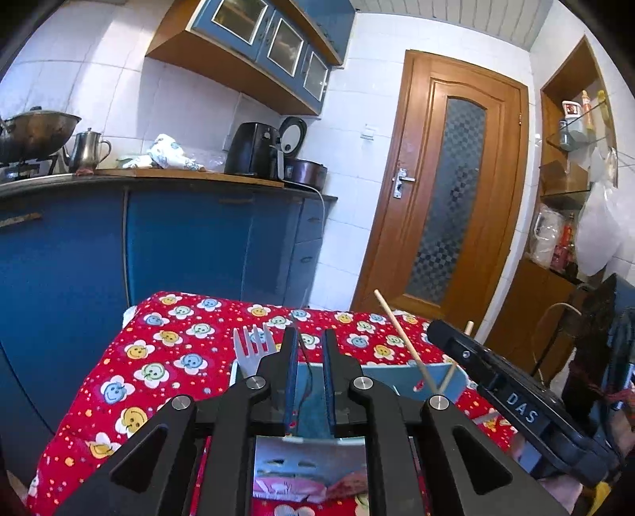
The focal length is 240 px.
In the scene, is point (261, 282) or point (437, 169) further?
point (437, 169)

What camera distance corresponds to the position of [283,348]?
10.1 cm

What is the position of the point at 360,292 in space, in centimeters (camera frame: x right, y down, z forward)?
(30.5, 12.9, 152.8)

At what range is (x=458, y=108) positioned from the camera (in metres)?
1.024

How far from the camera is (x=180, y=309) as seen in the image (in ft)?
1.171

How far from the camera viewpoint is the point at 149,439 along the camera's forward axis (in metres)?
0.047

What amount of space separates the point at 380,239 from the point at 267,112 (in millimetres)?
1095

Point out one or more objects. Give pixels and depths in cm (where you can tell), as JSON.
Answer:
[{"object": "wooden door", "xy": [453, 190], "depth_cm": 117.9}, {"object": "red smiley-face tablecloth", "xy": [166, 357], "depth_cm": 24.7}, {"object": "steel kettle", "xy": [88, 149]}, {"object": "light blue utensil holder", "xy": [397, 378], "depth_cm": 17.8}, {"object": "black air fryer", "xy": [254, 149], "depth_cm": 98.0}, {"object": "silver fork", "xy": [251, 363]}]

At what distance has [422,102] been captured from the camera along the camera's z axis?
1.100m

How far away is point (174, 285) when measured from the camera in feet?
1.978

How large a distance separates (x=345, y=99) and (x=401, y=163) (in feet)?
1.891

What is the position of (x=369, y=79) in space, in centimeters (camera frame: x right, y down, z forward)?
(36.9, -124.8, 119.3)

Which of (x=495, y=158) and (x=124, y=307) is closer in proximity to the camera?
(x=124, y=307)

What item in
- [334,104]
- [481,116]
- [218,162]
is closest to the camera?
[218,162]

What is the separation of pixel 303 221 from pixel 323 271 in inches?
19.42

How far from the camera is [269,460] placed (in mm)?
106

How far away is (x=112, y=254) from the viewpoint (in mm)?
401

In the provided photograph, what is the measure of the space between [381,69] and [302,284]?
152.4 cm
